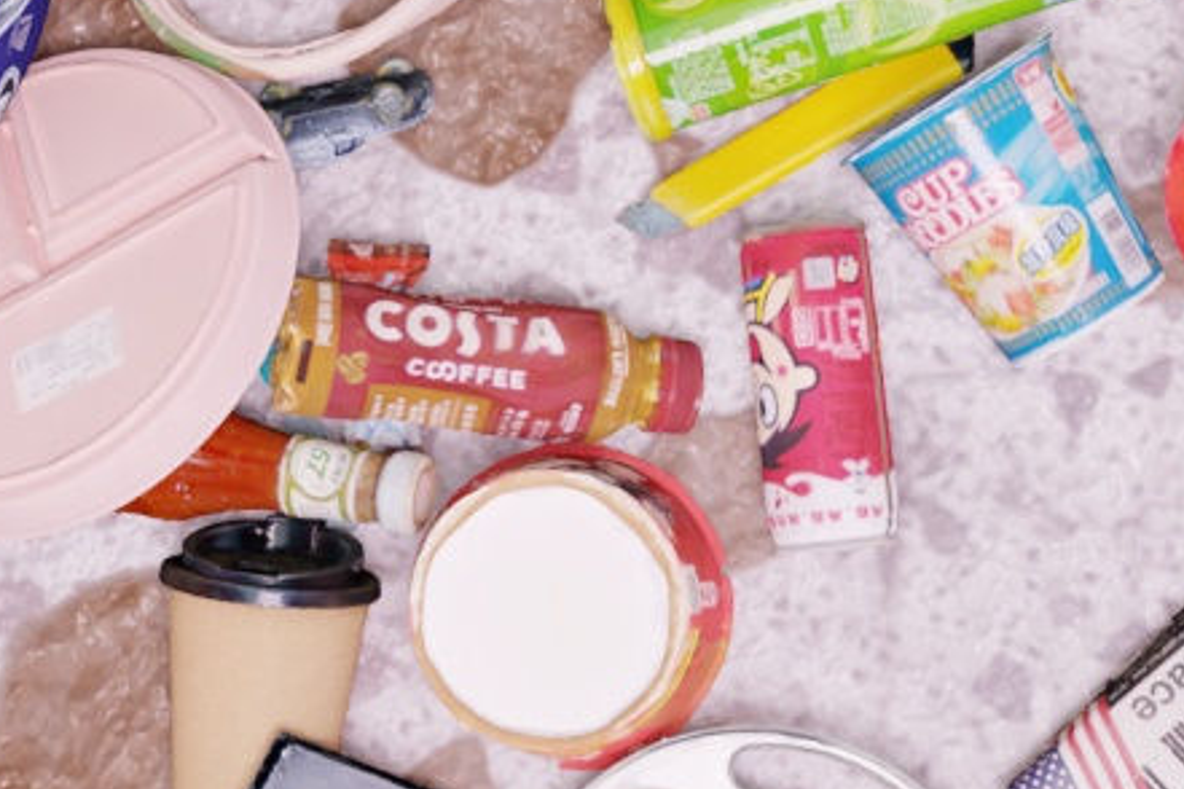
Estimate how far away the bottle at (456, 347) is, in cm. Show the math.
Opposite edges: (273, 345), (702, 391)
Real size across the view ≈ 17.8 cm
Apparent size = √((702 − 273)² + (391 − 345)²) = 431 px
Focal length ≈ 2460 px
Distance from the camera = focal length × real size ÷ apparent size = 2460 × 17.8 ÷ 431 = 101.6 cm
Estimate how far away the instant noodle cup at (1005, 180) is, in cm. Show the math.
Opposite edges: (945, 92), (1088, 326)
Real size across the view ≈ 11.0 cm
Apparent size = √((1088 − 945)² + (326 − 92)²) = 274 px
Distance from the camera = focal length × real size ÷ apparent size = 2460 × 11.0 ÷ 274 = 98.8 cm
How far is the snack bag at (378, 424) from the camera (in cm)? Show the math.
Opposite edges: (367, 239), (356, 440)
Real size across the view ≈ 8.6 cm
Apparent size = √((367 − 356)² + (440 − 239)²) = 201 px
Distance from the camera = focal length × real size ÷ apparent size = 2460 × 8.6 ÷ 201 = 105.3 cm
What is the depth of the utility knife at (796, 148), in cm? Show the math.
Opposite edges: (632, 230), (969, 39)
Real size across the view ≈ 16.3 cm
Apparent size = √((969 − 632)² + (230 − 39)²) = 387 px
Distance from the camera = focal length × real size ÷ apparent size = 2460 × 16.3 ÷ 387 = 103.6 cm
